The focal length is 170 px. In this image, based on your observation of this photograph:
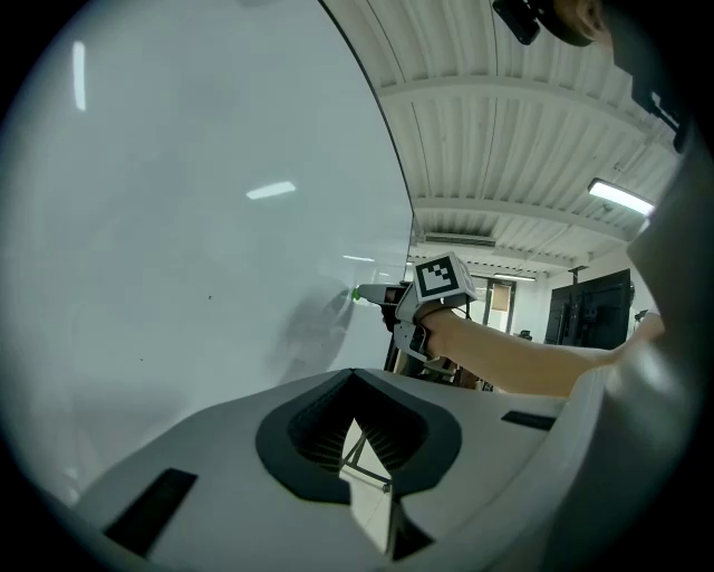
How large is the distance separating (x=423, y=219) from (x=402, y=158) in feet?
5.228

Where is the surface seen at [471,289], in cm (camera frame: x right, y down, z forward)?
(16.3, 0.9, 21.1)

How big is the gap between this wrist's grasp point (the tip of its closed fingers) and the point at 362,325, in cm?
34.8

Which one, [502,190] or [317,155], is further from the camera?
[502,190]

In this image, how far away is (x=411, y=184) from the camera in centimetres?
228.8

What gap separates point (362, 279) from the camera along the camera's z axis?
0.404m

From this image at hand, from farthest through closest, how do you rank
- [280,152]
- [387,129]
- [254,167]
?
[387,129]
[280,152]
[254,167]

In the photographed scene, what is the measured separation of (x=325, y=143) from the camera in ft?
0.704

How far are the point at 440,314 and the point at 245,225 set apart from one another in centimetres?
25.9

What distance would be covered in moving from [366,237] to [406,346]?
263mm

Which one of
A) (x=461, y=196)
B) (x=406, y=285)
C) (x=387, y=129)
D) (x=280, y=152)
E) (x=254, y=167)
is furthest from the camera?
(x=461, y=196)

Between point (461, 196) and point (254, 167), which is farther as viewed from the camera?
point (461, 196)

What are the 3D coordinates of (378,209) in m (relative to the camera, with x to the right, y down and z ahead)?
(0.063, -0.203, 0.438)

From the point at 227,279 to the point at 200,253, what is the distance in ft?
0.114

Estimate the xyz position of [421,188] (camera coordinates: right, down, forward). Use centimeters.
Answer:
(100.9, -146.7, 230.3)

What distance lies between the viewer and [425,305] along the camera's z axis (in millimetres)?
222

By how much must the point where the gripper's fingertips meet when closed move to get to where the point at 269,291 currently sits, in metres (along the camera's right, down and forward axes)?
(-0.107, -0.045, 0.071)

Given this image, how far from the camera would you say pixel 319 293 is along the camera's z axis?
0.267m

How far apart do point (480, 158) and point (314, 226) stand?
2352mm

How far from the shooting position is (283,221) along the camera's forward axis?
0.184 metres

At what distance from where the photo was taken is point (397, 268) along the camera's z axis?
719mm

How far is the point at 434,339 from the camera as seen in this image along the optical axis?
0.733 feet

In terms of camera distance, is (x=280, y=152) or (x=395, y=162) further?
(x=395, y=162)

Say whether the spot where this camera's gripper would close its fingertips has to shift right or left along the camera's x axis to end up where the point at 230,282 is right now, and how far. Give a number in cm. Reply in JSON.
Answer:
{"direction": "left", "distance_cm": 12.6}

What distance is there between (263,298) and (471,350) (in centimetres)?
26.5

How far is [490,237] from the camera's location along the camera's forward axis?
2712 millimetres

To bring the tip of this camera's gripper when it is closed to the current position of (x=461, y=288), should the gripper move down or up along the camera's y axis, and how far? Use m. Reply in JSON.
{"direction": "up", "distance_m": 0.046}
